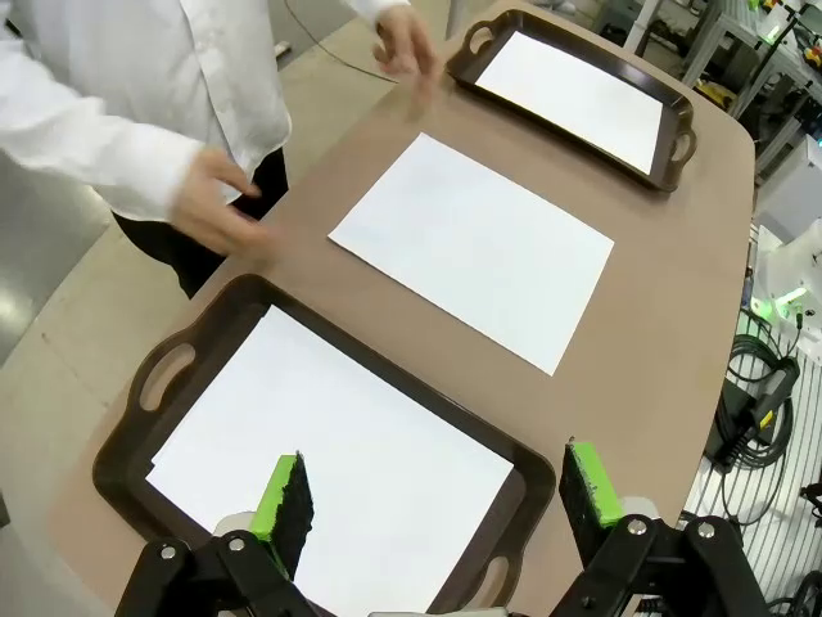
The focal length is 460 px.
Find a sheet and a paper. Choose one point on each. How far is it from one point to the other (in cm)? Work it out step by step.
Sheet: at (403, 487), depth ≈ 42.1 cm
Paper: at (504, 260), depth ≈ 53.4 cm
Gap across the image ≈ 25.5 cm
Depth gap = 53.4 − 42.1 = 11.3 cm
Straight-line distance = √(gap across the image² + depth gap²) = √(25.5² + 11.3²) = 27.9 cm
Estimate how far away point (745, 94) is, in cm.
152.6
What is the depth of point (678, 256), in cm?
56.8
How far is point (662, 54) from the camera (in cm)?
222.8
